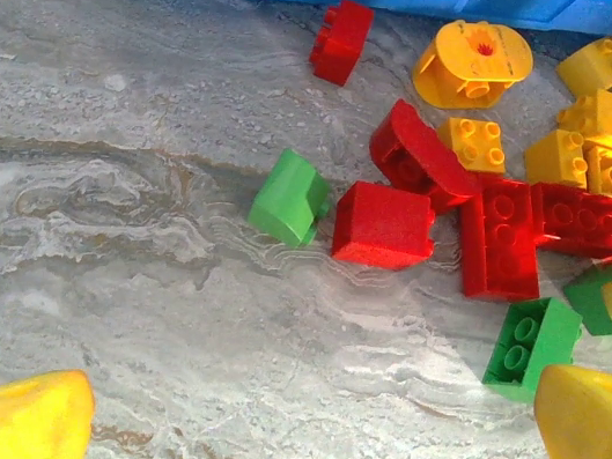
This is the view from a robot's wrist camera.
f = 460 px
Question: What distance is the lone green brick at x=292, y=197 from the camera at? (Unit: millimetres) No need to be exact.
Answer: 208

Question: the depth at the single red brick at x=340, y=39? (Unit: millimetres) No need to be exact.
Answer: 236

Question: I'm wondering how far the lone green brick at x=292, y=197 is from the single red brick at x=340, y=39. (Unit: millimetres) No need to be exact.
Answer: 93

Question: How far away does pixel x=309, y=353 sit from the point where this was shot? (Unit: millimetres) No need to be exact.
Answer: 219

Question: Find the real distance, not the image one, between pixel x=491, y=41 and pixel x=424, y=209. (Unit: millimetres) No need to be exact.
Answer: 119

